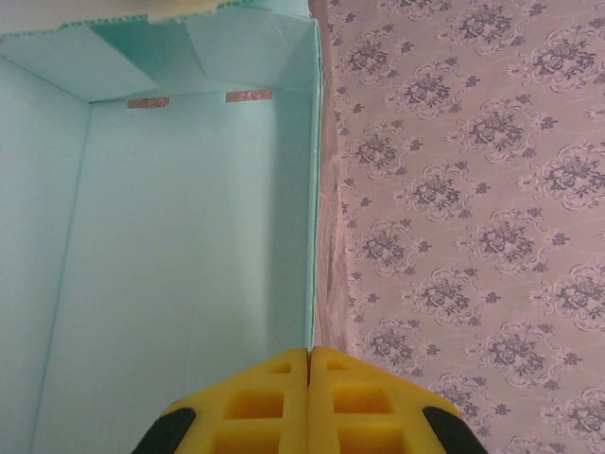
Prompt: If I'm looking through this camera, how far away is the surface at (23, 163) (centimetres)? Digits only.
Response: 12.8

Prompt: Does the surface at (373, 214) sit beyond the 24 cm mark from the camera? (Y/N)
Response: Y

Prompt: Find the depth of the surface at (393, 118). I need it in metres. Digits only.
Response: 0.432

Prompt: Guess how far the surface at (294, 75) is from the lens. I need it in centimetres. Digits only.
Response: 13.7

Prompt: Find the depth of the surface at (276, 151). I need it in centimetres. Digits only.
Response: 14.2

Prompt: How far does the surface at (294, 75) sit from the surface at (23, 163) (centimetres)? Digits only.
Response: 10.1

